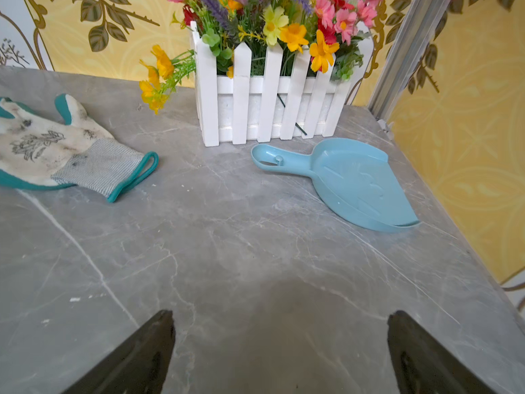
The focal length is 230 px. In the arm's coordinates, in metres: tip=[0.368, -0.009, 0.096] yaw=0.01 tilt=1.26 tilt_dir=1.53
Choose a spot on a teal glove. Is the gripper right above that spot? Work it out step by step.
Teal glove: at (8, 147)
Going straight down, the gripper lands at: (256, 368)
Gap right in the image: about -0.261 m
Gap up in the image: about 0.157 m
Image right, in the arm's axes = (cos(yaw), sin(yaw)) = (cos(0.01), sin(0.01)) = (1.000, 0.010)
Image up, in the arm's axes = (-sin(yaw), cos(yaw)) = (-0.010, 1.000)
Move = gap right * image right + gap up * image up = -0.261 * (1.000, 0.010) + 0.157 * (-0.010, 1.000) = (-0.263, 0.154) m
New position = tip + move = (0.368, -0.009) + (-0.263, 0.154) = (0.105, 0.145) m
Distance to move = sqrt((-0.263)^2 + 0.154^2) = 0.305 m
Lined up (within 0.02 m)? 0.305 >= 0.02, so no
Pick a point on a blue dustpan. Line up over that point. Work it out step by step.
Blue dustpan: at (346, 166)
Going straight down, the gripper lands at: (256, 368)
Gap right in the image: about 0.109 m
Gap up in the image: about 0.217 m
Image right, in the arm's axes = (cos(yaw), sin(yaw)) = (cos(0.01), sin(0.01)) = (1.000, 0.010)
Image up, in the arm's axes = (-sin(yaw), cos(yaw)) = (-0.010, 1.000)
Move = gap right * image right + gap up * image up = 0.109 * (1.000, 0.010) + 0.217 * (-0.010, 1.000) = (0.107, 0.218) m
New position = tip + move = (0.368, -0.009) + (0.107, 0.218) = (0.475, 0.209) m
Distance to move = sqrt(0.107^2 + 0.218^2) = 0.243 m
Lined up already (within 0.02 m)? 0.243 >= 0.02, so no
